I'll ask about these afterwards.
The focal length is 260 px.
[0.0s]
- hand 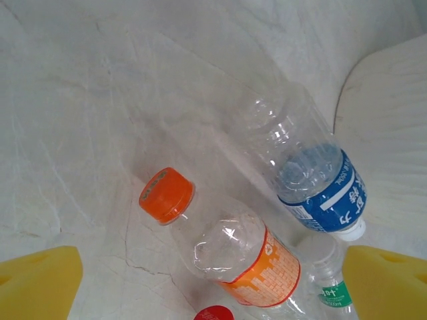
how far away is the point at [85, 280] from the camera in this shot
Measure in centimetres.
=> It's roughly 16.3 centimeters from the lens.
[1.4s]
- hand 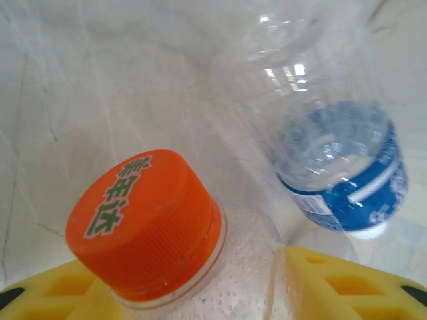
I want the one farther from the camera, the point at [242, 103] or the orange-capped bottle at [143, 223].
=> I'd go with the point at [242, 103].
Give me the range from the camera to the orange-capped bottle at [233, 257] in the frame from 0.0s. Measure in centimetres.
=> About 15.5 centimeters from the camera.
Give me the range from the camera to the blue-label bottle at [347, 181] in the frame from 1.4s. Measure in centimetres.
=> About 12.2 centimeters from the camera.
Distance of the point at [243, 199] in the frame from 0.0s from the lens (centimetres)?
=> Around 22.6 centimeters.
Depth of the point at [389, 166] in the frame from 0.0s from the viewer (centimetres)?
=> Roughly 22.9 centimeters from the viewpoint.
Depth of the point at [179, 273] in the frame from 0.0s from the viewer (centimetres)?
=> The point at [179, 273] in the frame from 0.0s sits about 19.6 centimeters away.
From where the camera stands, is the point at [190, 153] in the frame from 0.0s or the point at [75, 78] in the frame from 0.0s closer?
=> The point at [75, 78] in the frame from 0.0s is nearer the lens.
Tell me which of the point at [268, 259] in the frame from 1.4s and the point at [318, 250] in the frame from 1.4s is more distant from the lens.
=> The point at [318, 250] in the frame from 1.4s is more distant.
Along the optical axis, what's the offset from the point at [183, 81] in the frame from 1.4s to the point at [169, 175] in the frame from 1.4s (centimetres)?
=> Looks like -5.5 centimeters.
